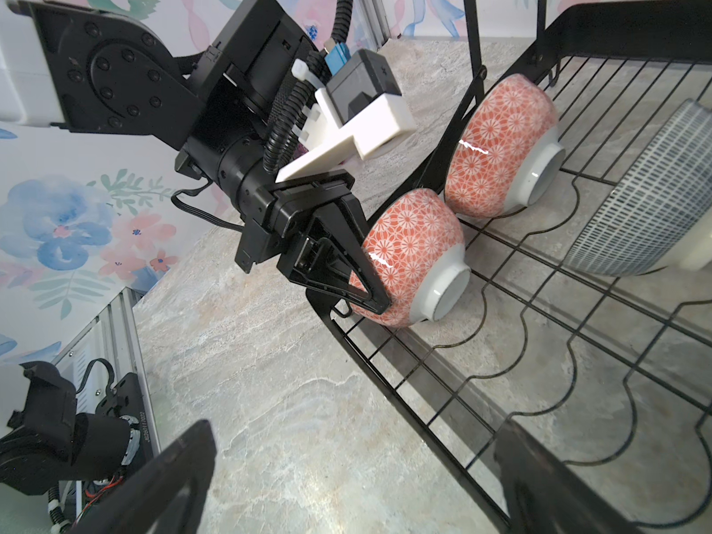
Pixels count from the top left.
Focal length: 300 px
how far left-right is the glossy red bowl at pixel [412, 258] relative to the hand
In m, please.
0.036 metres to the right or so.
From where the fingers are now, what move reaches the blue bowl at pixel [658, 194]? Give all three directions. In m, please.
The blue bowl at pixel [658, 194] is 0.167 metres to the right, 0.047 metres up and 0.105 metres forward.
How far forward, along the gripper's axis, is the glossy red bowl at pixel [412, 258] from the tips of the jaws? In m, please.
The glossy red bowl at pixel [412, 258] is 0.129 metres ahead.
